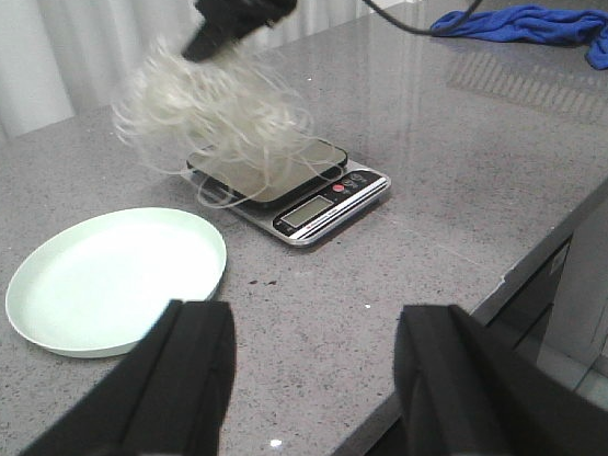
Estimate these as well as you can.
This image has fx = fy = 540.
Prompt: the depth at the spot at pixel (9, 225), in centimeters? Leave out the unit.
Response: 57.9

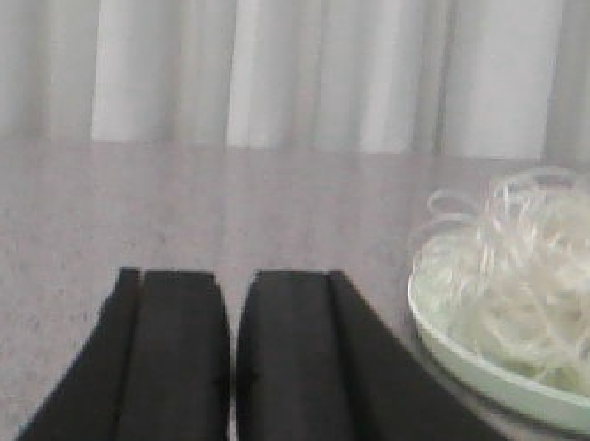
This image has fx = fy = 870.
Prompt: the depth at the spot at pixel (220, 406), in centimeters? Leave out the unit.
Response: 9.0

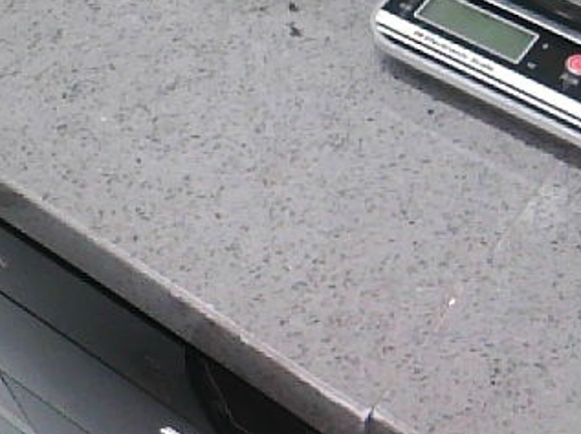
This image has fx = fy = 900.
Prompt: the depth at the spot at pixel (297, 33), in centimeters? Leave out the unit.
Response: 44.4

